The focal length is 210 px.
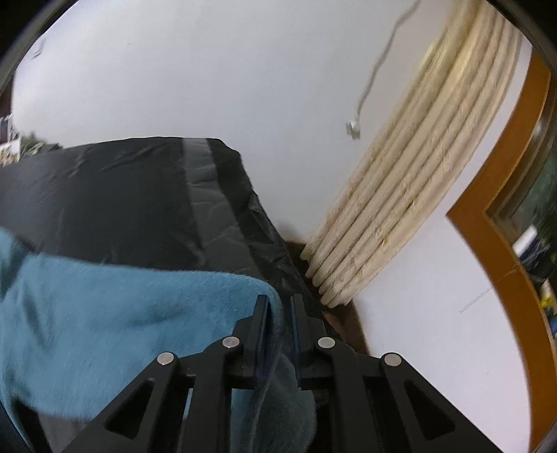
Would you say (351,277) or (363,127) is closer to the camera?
(363,127)

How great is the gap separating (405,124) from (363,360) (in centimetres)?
87.2

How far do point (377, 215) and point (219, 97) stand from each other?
2.472ft

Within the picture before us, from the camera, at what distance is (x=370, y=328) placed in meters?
0.913

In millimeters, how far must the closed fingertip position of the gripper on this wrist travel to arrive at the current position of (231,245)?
126

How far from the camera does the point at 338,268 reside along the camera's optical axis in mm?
1003

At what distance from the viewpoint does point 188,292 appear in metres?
0.138

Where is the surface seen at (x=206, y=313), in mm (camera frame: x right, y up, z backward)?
(-50, -46, -134)

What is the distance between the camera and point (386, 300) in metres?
0.856

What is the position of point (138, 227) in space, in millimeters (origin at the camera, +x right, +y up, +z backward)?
(-161, 21, -206)

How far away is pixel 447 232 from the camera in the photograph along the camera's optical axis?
0.610m

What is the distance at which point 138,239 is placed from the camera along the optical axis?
19.6cm

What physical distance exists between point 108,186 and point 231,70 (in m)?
0.611

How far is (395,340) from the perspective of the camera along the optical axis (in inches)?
30.42

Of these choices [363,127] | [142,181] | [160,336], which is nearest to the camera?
[160,336]

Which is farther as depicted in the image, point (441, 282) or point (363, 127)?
point (363, 127)

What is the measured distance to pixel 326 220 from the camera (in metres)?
1.077

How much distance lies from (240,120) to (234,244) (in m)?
0.651

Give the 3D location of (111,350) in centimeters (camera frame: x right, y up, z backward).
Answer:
(-11.8, -7.3, -10.2)

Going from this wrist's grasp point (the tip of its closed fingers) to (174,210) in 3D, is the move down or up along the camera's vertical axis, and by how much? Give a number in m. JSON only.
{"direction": "up", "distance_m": 0.080}

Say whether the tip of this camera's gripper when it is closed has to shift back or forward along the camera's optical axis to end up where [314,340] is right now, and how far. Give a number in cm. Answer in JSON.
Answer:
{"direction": "back", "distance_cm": 4.8}

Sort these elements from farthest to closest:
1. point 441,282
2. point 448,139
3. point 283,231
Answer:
point 283,231
point 441,282
point 448,139

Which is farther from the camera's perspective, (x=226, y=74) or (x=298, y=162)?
(x=298, y=162)

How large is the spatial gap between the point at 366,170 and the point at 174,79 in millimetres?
851

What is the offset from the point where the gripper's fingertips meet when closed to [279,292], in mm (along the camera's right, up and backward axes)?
(-2, -11, -86)

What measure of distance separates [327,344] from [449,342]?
80.0cm

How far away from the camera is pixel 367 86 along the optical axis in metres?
0.623
